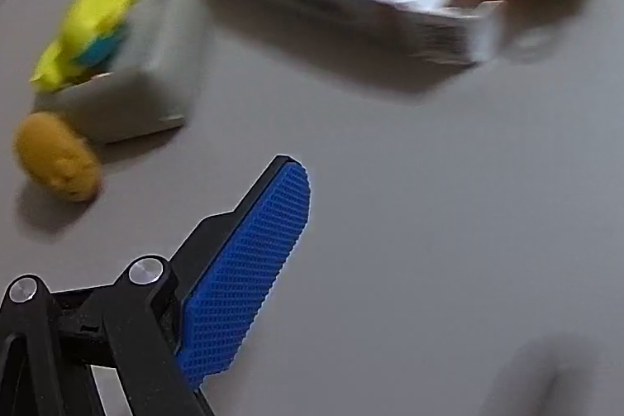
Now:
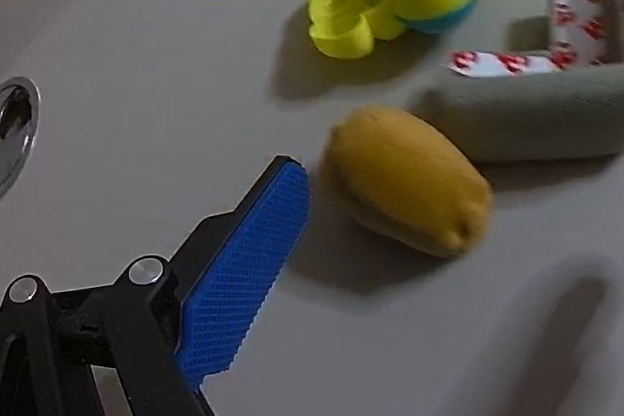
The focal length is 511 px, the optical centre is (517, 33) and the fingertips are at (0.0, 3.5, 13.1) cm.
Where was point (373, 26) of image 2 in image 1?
[59, 67]
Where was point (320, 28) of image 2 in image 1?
[38, 72]
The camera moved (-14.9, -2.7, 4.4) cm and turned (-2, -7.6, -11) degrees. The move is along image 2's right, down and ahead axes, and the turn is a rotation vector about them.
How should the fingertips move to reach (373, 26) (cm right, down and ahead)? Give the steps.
Same point in image 1: (59, 67)
Lens distortion: too large to triangulate
Depth by eye ≈ 15.3 cm
Right of the camera = (x − centre x) × depth / focal length = (373 − 517) × 15.3 / 511 = -4.3 cm
Down from the camera = (y − centre y) × depth / focal length = (26 − 33) × 15.3 / 511 = -0.2 cm
From the fingertips = (right, down, depth) − fingertips = (-4.3, -0.2, 15.3) − (0.0, 3.5, 13.1) = (-4.3, -3.7, 2.2) cm
Would the fingertips close on that exact spot? no
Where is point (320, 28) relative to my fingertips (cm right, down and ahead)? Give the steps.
Same point in image 1: (38, 72)
Lens distortion: too large to triangulate
Depth by eye ≈ 15.1 cm
Right of the camera ≈ -6.1 cm
Down from the camera ≈ -0.2 cm
From the fingertips = (right, down, depth) − fingertips = (-6.1, -0.2, 15.1) − (0.0, 3.5, 13.1) = (-6.1, -3.7, 2.0) cm
Would the fingertips close on that exact spot? no
